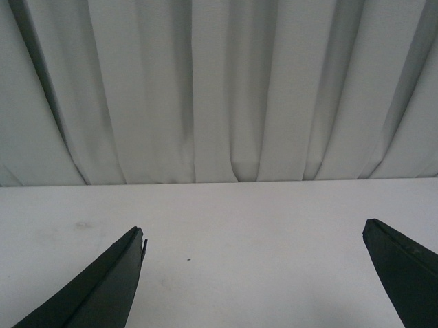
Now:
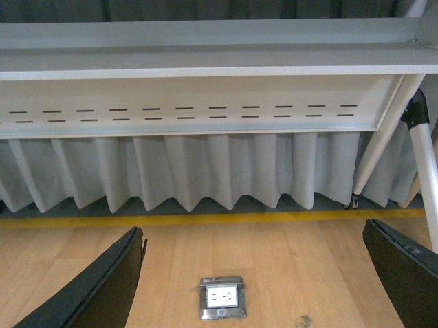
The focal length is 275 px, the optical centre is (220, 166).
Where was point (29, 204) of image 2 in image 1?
hidden
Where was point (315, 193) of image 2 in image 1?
hidden
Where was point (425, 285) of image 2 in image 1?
on the gripper
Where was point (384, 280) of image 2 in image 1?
on the gripper
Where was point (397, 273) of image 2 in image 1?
on the gripper
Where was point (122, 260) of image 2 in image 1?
on the gripper
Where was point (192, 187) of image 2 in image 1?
hidden
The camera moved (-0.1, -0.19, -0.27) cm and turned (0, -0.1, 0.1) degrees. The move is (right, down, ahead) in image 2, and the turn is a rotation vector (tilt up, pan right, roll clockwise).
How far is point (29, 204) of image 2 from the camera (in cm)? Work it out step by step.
Match in image 1: hidden, so can't triangulate
Depth ≈ 97.1 cm
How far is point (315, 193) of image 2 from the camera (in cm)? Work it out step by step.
Match in image 1: hidden, so can't triangulate
Depth ≈ 103.2 cm
